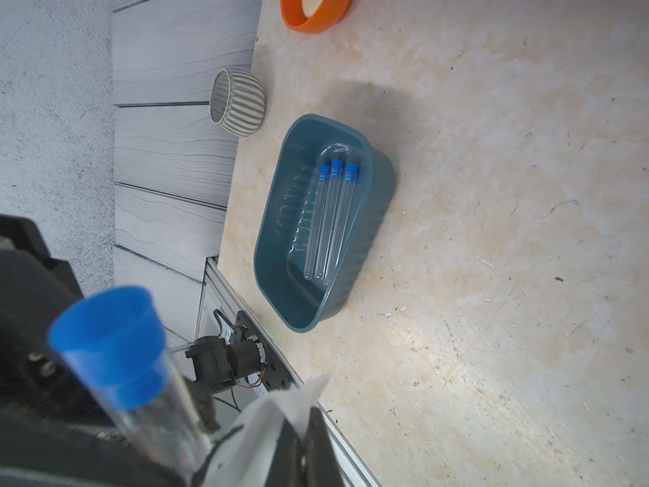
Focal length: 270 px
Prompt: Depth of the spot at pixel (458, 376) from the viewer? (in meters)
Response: 0.278 m from the camera.

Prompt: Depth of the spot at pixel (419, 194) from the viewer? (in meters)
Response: 0.305 m from the camera.

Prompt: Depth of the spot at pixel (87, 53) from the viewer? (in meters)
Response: 0.402 m from the camera.

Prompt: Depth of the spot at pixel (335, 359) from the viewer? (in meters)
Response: 0.392 m from the camera.

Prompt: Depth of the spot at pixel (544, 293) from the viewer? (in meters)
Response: 0.233 m from the camera.

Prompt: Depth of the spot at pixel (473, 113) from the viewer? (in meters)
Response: 0.271 m from the camera.

